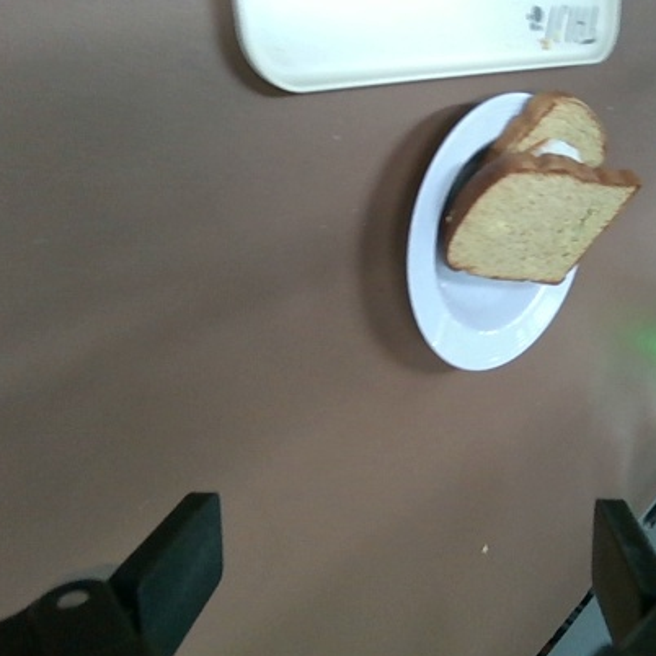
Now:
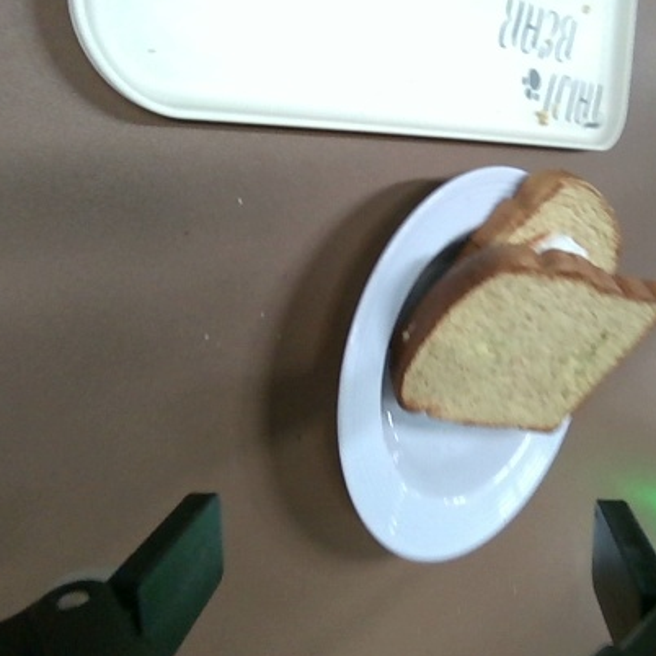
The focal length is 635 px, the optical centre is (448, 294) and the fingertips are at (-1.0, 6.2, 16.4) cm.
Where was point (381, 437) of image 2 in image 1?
[436, 288]
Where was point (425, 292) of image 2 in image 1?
[460, 189]
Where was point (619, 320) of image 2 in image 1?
[600, 200]
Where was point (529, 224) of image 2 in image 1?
[532, 134]
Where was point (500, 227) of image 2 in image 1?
[511, 138]
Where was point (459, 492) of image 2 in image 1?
[492, 326]
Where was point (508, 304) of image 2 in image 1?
[516, 194]
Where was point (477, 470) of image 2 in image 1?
[504, 311]
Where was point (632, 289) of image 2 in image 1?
[608, 178]
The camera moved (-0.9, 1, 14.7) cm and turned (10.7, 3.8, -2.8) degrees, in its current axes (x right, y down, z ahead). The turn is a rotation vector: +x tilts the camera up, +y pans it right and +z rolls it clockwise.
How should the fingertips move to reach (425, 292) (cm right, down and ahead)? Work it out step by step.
Same point in image 1: (460, 189)
Lens distortion: small, but there's too little parallax to triangulate reliably
Estimated depth ≈ 32.3 cm
Right of the camera = (x − centre x) × depth / focal length = (425 − 448) × 32.3 / 635 = -1.2 cm
Down from the camera = (y − centre y) × depth / focal length = (292 − 294) × 32.3 / 635 = -0.1 cm
From the fingertips = (right, down, depth) − fingertips = (-1.2, -0.1, 32.3) − (-1.0, 6.2, 16.4) = (-0.2, -6.3, 15.9) cm
Between the fingers? no
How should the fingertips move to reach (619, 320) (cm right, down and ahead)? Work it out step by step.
Same point in image 1: (600, 200)
Lens distortion: small
Corrected for the turn = (600, 200) rotated by (-10.7, -3.8, 2.8) degrees = (556, 326)
Disparity in x = 556 − 619 = -63 px
Pixels from centre = 556 − 448 = 108 px
Depth = (focal length × move right − pixels from centre × move ahead) / disparity = (635 × (-0.9) − 108 × 14.7) / (-63) = (-571.5 − 1587.6) / (-63) = -2159.1 / (-63) = 34.3 cm
Right of the camera = (x − centre x) × depth / focal length = (619 − 448) × 34.3 / 635 = 9.2 cm
Down from the camera = (y − centre y) × depth / focal length = (320 − 294) × 34.3 / 635 = 1.4 cm
From the fingertips = (right, down, depth) − fingertips = (9.2, 1.4, 34.3) − (-1.0, 6.2, 16.4) = (10.2, -4.8, 17.9) cm
Between the fingers? no
